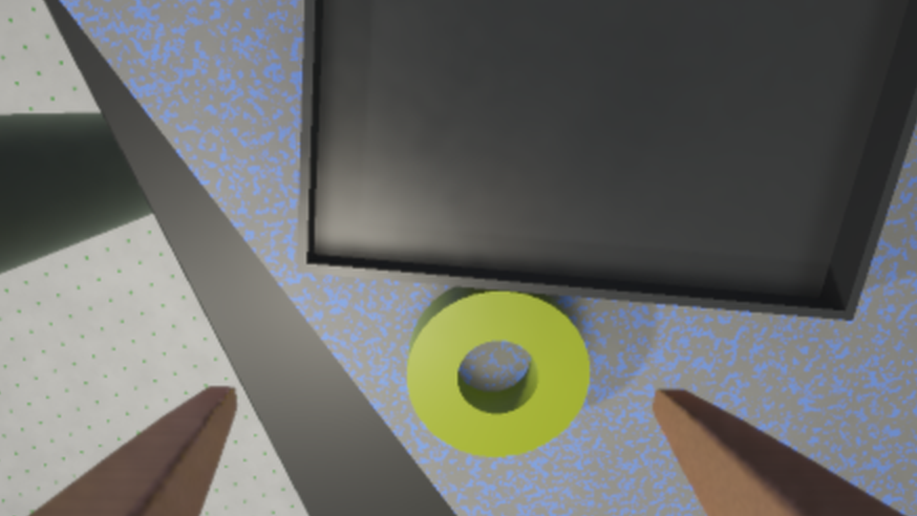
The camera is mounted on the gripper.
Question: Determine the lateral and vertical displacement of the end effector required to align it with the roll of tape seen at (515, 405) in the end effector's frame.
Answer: Right: 3.7 centimeters, then down: 6.4 centimeters.

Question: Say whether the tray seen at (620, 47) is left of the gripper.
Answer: No.

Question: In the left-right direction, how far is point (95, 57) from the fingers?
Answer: Left: 12.6 centimeters.

